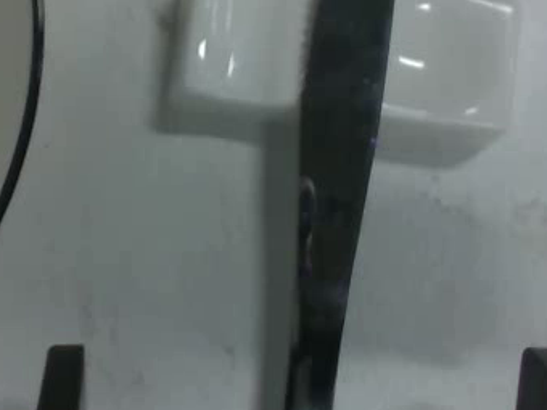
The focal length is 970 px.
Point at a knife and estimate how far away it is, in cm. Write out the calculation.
Position in the image: (345, 79)
Opposite edges: (299, 163), (369, 172)
Size in the image = √((369 - 299)² + (172 - 163)²) = 71 px
Actual size ≈ 1.5 cm
Depth = focal length × actual size / size in the image = 970 × 1.5 / 71 = 20.5 cm
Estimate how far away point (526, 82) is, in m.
0.225
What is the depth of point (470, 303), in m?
0.221
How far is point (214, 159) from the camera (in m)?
0.221
